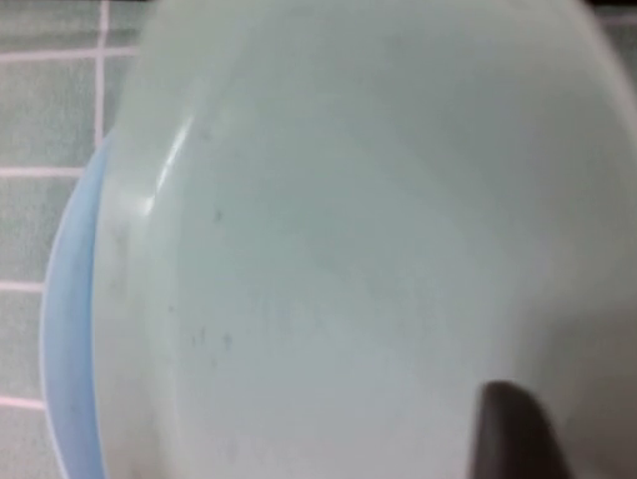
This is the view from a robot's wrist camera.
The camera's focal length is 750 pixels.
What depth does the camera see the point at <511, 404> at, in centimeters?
10.6
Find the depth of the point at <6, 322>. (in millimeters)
287
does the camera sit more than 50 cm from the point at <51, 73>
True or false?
false
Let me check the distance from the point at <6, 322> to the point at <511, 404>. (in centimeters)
23.3
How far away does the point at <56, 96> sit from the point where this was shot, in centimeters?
28.3
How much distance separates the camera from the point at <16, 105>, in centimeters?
28.8
